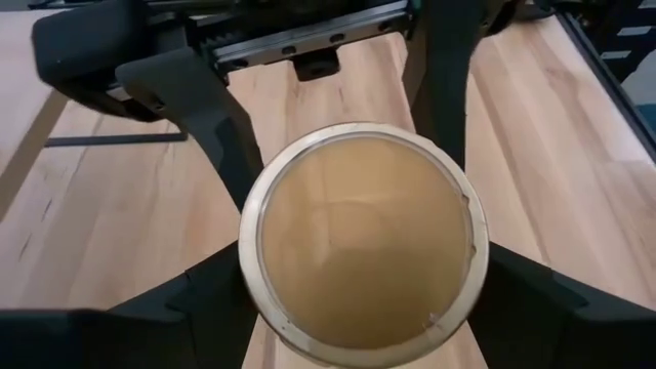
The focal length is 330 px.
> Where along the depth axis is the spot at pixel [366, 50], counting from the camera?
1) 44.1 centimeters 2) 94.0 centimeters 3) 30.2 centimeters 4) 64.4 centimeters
1)
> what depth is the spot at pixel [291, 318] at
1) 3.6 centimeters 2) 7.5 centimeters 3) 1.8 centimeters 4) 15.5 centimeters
2)
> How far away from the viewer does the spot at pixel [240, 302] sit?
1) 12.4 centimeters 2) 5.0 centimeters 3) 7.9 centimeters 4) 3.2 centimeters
3)
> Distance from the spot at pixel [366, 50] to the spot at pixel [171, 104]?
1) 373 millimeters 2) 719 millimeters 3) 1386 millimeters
1)
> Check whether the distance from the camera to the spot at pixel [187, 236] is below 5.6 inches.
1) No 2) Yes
1)
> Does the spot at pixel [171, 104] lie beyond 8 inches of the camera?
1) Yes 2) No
2)
